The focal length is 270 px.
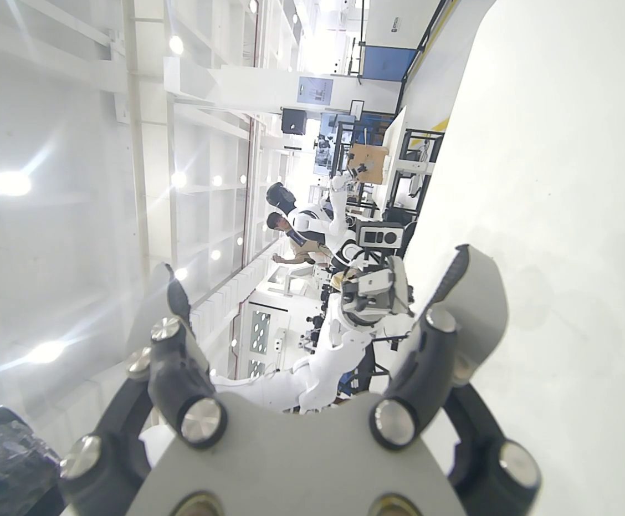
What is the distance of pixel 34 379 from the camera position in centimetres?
294.9

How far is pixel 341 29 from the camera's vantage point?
4.475 meters

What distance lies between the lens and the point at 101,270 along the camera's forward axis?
11.363ft

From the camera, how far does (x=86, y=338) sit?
3.436 metres

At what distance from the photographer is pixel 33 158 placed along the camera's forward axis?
8.529ft

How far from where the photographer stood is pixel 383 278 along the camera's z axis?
263 millimetres

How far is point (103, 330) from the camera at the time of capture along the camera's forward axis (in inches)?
143.62

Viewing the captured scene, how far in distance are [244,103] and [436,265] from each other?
5437 millimetres

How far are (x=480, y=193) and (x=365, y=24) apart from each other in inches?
169.53

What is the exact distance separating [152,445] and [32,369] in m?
4.110

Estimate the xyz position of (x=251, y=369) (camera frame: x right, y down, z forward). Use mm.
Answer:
(-1455, 2706, 6119)

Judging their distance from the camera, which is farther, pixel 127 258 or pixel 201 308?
pixel 201 308

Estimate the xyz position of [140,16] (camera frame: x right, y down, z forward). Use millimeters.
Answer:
(-2579, -3629, 3540)

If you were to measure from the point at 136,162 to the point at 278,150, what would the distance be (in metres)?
3.094

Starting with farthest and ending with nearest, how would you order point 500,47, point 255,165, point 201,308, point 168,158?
point 255,165, point 201,308, point 168,158, point 500,47

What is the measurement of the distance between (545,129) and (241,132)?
19.457ft

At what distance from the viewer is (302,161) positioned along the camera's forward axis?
5.481 meters

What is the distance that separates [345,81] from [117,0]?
347.2cm

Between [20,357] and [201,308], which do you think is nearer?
[20,357]

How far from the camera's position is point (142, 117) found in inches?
137.94

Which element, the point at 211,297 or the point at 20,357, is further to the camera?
the point at 211,297

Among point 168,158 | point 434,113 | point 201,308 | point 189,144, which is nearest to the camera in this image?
point 434,113

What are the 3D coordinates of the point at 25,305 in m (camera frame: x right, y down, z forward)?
(-3.276, 0.533, 2.760)
